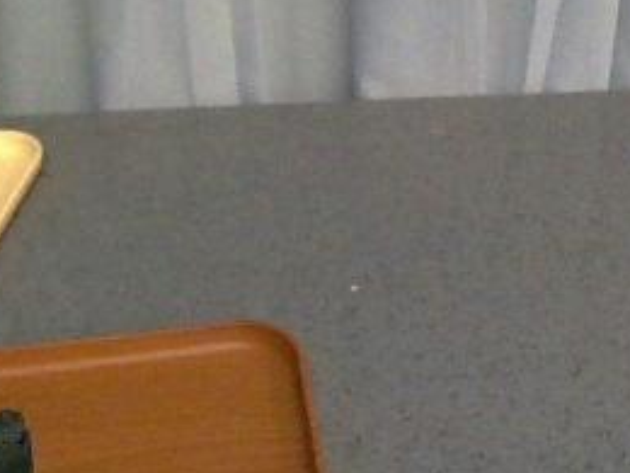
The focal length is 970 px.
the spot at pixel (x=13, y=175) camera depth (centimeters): 61.9
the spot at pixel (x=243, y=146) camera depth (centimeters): 64.9
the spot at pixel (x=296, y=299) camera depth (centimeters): 50.8
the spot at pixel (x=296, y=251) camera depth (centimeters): 54.5
